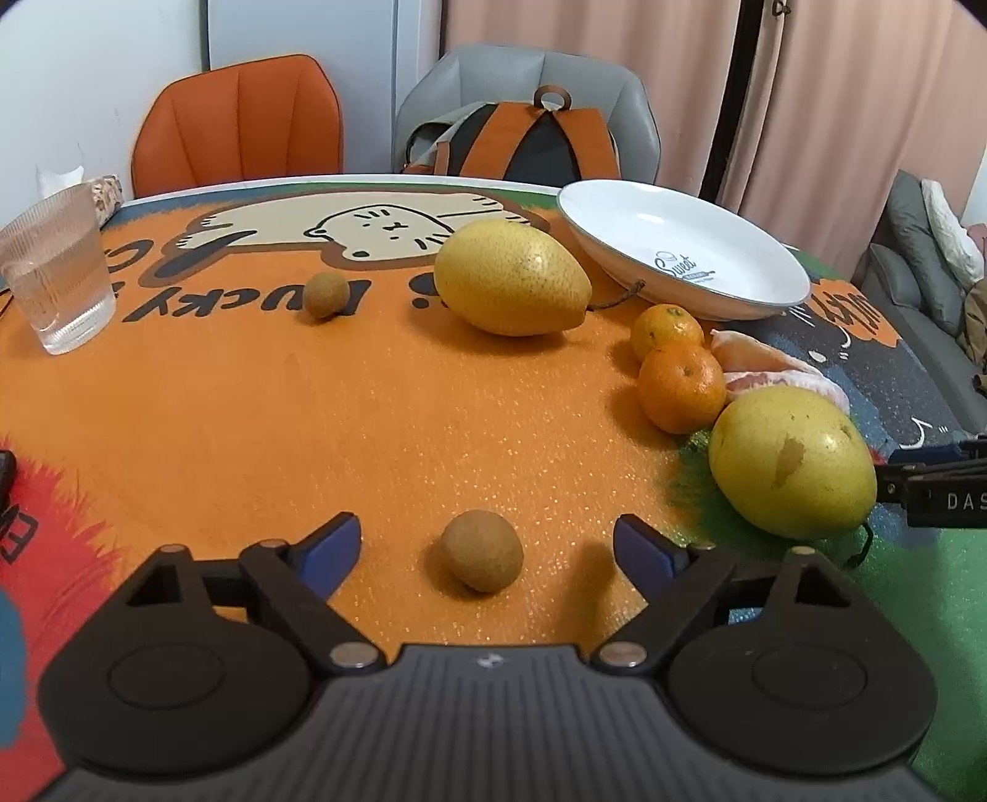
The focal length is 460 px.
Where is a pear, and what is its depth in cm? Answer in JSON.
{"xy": [505, 277], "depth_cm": 21.1}
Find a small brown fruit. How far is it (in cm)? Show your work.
Pixel: (481, 546)
Opposite edges: (463, 513), (502, 589)
Size in the image = sqrt((502 - 463)^2 + (589 - 513)^2) = 85 px
Actual size: about 2.8 cm
Depth = focal length * actual size / size in the image = 460 * 2.8 / 85 = 15.2 cm
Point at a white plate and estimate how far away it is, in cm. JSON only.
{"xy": [701, 257], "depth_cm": 34.9}
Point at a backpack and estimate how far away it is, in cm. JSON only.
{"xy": [543, 143], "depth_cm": 63.9}
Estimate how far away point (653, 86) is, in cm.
112.8
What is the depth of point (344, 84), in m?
0.811
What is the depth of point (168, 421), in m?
0.189
